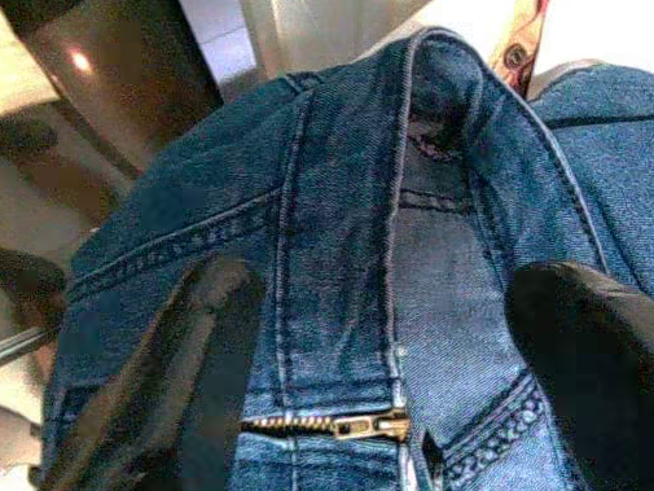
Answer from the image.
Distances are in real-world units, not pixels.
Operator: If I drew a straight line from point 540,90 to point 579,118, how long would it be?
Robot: 15 millimeters
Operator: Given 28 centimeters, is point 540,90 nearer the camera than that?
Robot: Yes
